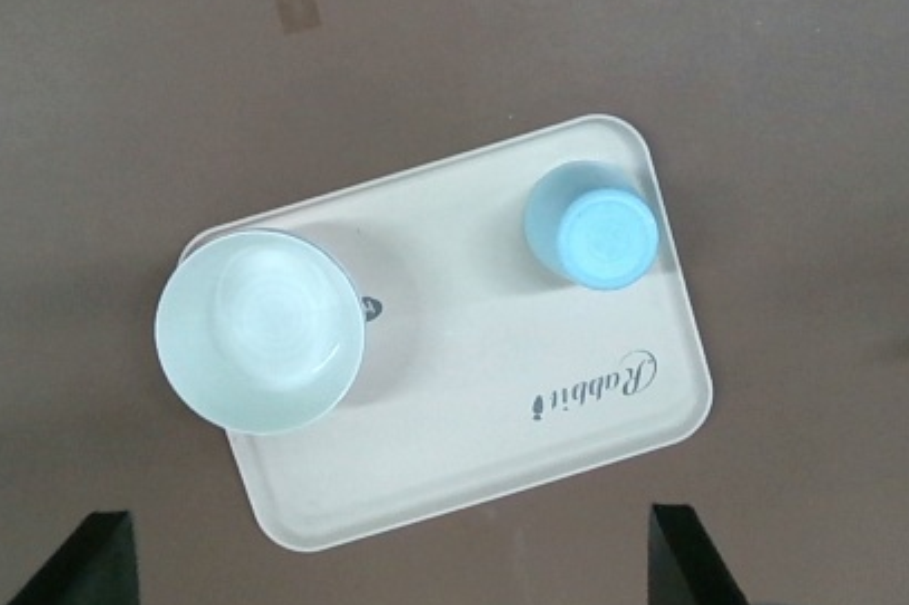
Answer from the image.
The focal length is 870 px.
wrist-cam TCP alignment to the smooth light blue cup near (590, 226): right: 8 centimeters; up: 2 centimeters
the tray near (512, 378) left-right relation to gripper: right
